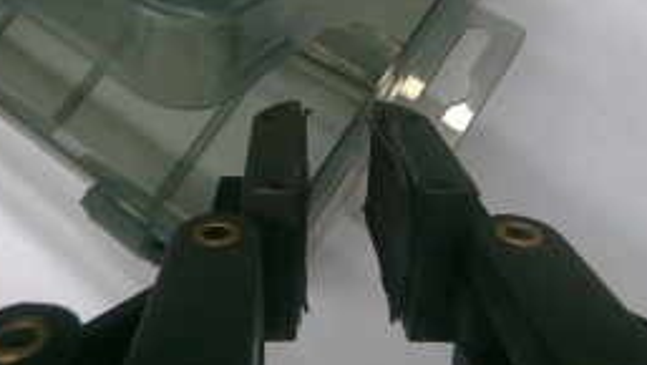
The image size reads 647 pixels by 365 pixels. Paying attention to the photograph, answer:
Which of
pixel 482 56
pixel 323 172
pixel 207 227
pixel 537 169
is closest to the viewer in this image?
pixel 207 227

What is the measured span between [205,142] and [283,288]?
9.4 cm

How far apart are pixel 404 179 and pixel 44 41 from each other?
160mm

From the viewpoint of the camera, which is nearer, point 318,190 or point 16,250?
point 318,190

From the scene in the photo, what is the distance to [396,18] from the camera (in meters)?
0.167

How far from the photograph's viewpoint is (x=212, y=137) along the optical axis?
16.6 centimetres

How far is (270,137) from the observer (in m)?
0.092

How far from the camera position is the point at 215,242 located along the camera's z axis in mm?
71

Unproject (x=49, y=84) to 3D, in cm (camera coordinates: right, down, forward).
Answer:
(-9.4, -3.4, 18.0)

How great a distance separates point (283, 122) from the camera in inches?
3.82

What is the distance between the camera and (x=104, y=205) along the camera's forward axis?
131mm

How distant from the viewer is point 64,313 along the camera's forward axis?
6.2 centimetres

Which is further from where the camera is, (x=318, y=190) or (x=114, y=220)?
(x=114, y=220)

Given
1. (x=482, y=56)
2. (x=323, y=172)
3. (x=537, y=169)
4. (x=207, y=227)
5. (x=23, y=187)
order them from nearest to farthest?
1. (x=207, y=227)
2. (x=323, y=172)
3. (x=482, y=56)
4. (x=537, y=169)
5. (x=23, y=187)

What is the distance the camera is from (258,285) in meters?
0.064

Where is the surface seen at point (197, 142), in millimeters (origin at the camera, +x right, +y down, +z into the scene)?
(-39, -13, 166)

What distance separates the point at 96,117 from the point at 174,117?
0.028m

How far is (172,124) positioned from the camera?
0.555ft

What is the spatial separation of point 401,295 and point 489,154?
8.1cm

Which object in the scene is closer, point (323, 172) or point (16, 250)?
point (323, 172)

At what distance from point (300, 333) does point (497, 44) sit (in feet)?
0.291

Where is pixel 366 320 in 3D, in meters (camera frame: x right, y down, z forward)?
(0.011, 0.036, 0.147)
